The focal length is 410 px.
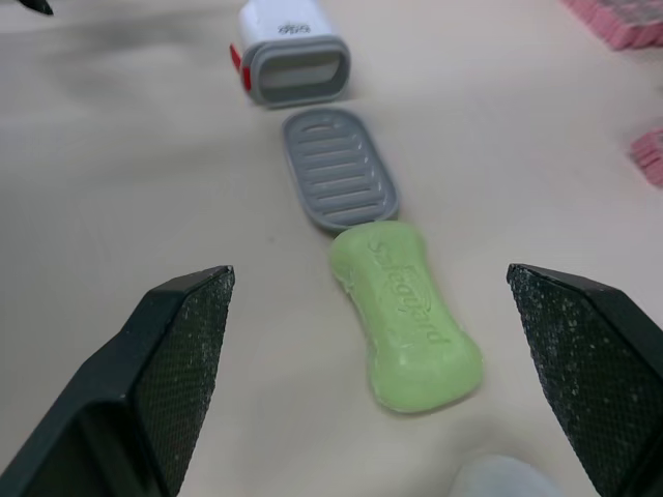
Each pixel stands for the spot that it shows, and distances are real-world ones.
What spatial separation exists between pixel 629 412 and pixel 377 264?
0.12m

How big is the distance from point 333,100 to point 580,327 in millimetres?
234

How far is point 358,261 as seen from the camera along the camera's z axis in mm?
181

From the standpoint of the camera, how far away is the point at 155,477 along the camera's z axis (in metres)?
0.06

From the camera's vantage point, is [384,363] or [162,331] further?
[384,363]

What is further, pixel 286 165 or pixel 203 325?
pixel 286 165

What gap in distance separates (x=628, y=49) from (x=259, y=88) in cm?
31.1

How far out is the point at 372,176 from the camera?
0.23 metres

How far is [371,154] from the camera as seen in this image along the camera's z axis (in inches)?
9.49

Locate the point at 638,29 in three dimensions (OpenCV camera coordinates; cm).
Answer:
(24.3, -17.6, 31.2)

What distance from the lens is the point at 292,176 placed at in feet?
0.78

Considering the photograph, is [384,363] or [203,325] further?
[384,363]

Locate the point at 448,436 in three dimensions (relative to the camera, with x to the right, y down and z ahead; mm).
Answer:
(45, 74, 156)

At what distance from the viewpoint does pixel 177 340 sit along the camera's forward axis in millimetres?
68

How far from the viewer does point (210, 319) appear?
86 millimetres

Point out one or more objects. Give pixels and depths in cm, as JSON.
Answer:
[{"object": "soap", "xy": [406, 315], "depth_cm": 17.1}]

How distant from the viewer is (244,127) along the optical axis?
0.845ft

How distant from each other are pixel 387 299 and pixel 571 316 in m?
0.10
